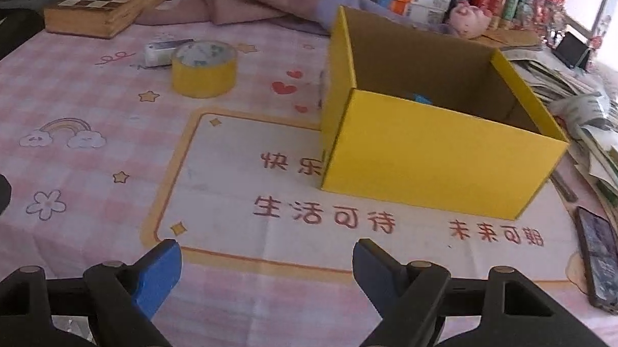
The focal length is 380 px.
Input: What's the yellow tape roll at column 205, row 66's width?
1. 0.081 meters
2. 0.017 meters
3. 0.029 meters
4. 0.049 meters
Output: 1
